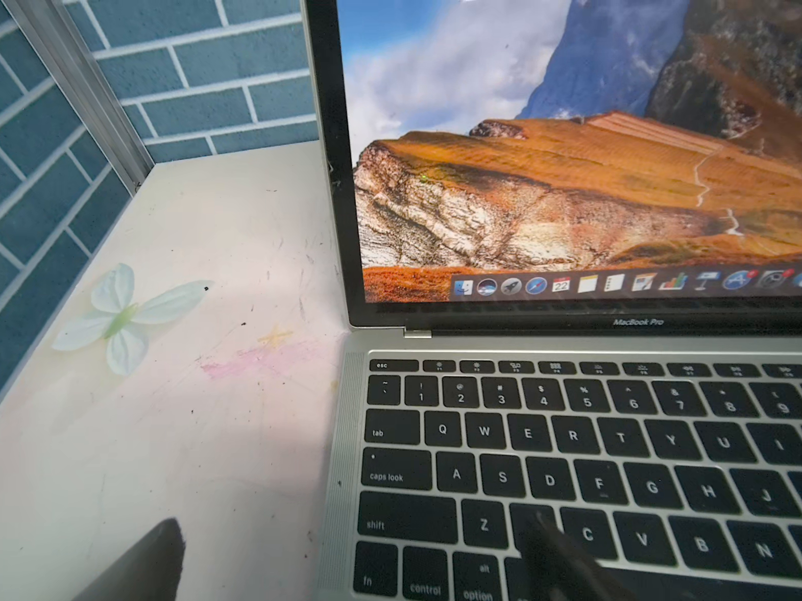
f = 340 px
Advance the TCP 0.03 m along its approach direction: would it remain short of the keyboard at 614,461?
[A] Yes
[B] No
A

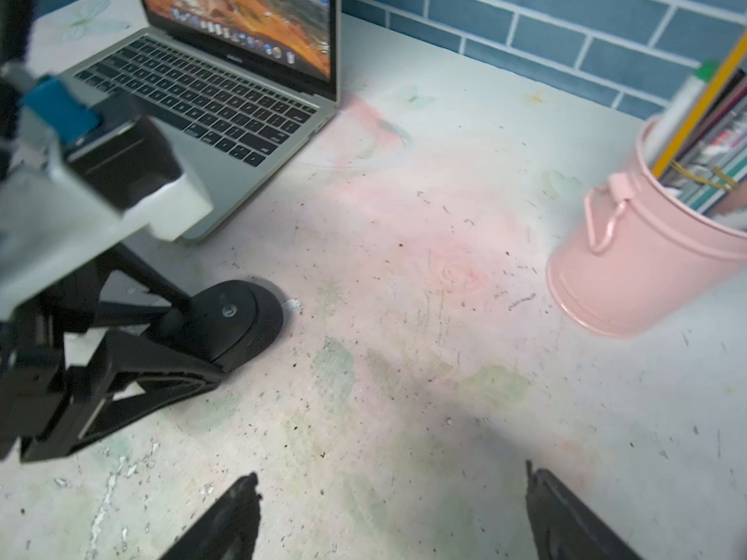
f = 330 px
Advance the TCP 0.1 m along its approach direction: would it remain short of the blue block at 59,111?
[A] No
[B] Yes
A

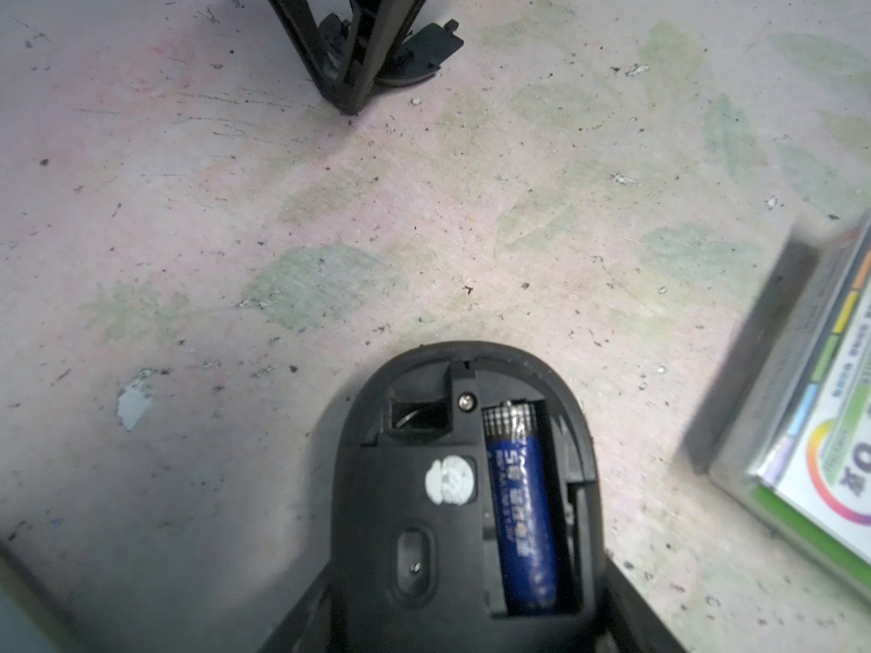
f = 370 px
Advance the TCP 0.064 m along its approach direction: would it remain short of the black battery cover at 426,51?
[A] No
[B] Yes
B

